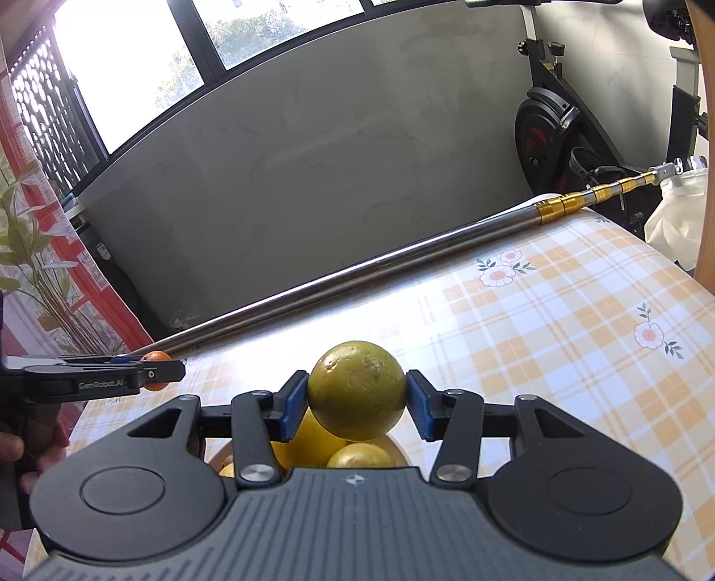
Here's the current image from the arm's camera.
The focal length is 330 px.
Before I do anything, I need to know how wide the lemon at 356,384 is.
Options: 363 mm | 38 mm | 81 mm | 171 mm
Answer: 38 mm
